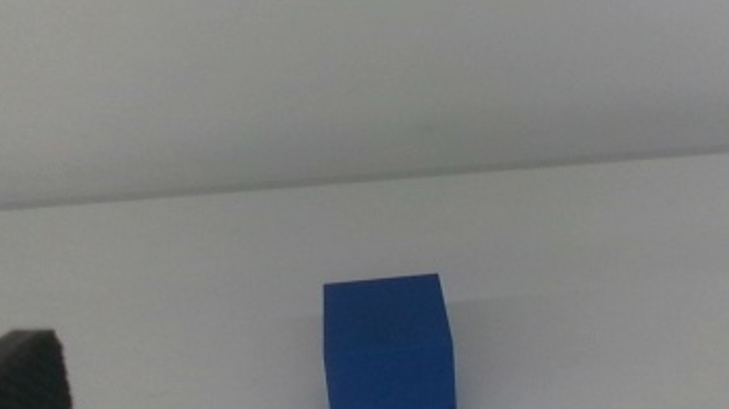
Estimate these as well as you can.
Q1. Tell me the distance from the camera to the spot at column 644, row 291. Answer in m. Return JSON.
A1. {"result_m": 0.466}

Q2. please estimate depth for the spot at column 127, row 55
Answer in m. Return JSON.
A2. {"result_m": 0.589}

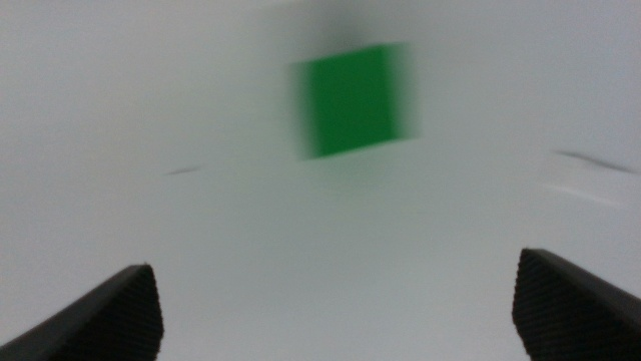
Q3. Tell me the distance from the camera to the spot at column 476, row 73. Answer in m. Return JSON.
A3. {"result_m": 0.283}

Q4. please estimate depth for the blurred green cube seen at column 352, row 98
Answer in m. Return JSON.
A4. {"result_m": 0.225}

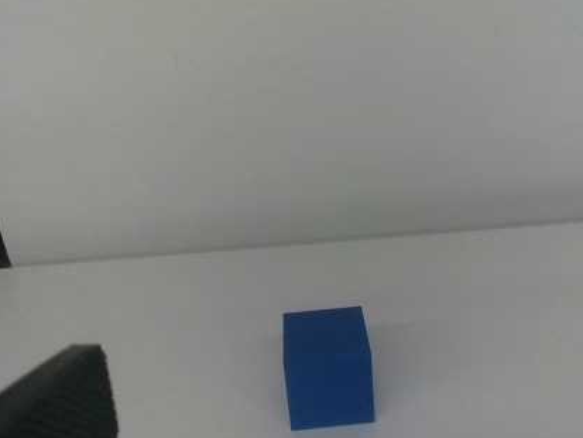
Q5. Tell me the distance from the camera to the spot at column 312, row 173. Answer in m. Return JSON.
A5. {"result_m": 0.608}

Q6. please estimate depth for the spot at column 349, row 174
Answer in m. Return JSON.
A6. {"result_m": 0.609}

